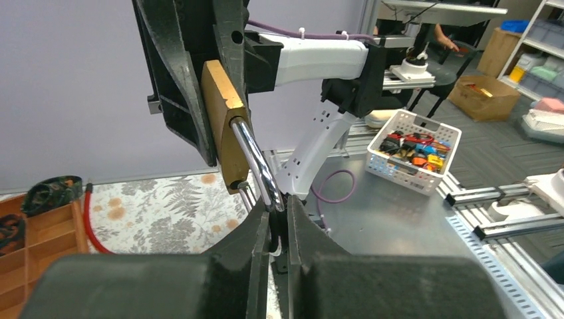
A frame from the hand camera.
1. closest to cam between the point at (290, 238) and the point at (249, 78)?
(A) the point at (249, 78)
(B) the point at (290, 238)
(B)
2. how much further back is the point at (225, 192) compared to the point at (37, 250)
(A) 0.33 m
(B) 0.12 m
(C) 0.20 m
(D) 0.55 m
(C)
3. i need the depth for the point at (465, 102)
(A) 5.34 m
(B) 3.12 m
(C) 1.82 m
(B)
4. Need depth of the point at (183, 204) from the camera.
(A) 1.13 m
(B) 0.72 m
(C) 0.46 m
(B)
5. What's the distance from my viewpoint to the point at (193, 98)?
(A) 0.29 m
(B) 0.17 m
(B)
